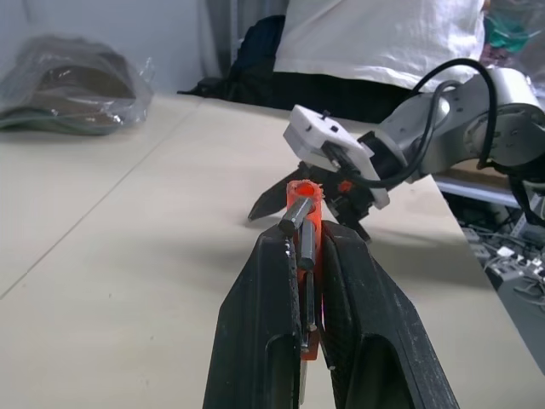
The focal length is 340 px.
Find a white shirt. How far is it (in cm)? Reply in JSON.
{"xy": [388, 42], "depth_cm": 58.8}
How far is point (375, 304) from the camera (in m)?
0.064
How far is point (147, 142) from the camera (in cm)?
48.3
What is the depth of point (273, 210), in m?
0.329
